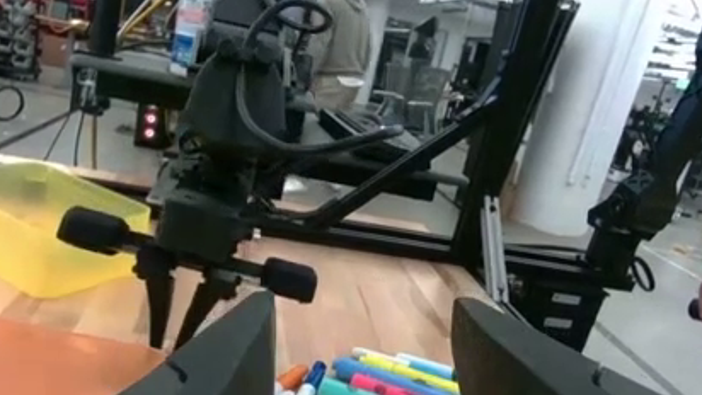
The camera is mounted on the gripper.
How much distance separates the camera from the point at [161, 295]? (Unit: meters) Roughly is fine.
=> About 0.39 meters
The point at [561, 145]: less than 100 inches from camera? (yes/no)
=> No
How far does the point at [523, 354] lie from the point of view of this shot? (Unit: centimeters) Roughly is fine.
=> About 8 centimeters
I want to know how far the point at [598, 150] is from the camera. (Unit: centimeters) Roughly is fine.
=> About 426 centimeters
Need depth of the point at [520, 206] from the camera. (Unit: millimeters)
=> About 4562 millimeters
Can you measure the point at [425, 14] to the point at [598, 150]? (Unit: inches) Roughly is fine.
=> About 69 inches
